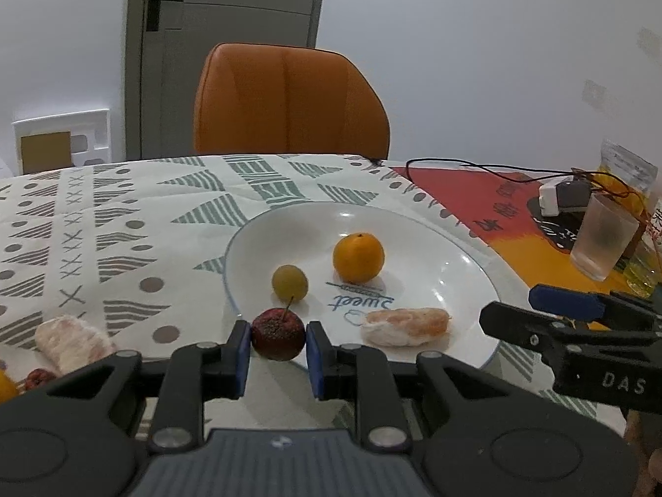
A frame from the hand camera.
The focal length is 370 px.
Measure how far the white plate near [427, 270] and the yellow-green fruit near [290, 284] are from each other.
A) 5.1 in B) 10.1 in C) 3.6 in D) 7.2 in
Answer: A
Depth-wise, the yellow-green fruit near [290, 284] or the white plate: which comes first?
A) the white plate B) the yellow-green fruit
Answer: B
How far is the plastic cup near [592, 244] located from the dark red fruit near [276, 332]?
A) 19.3 in B) 37.6 in
Answer: A
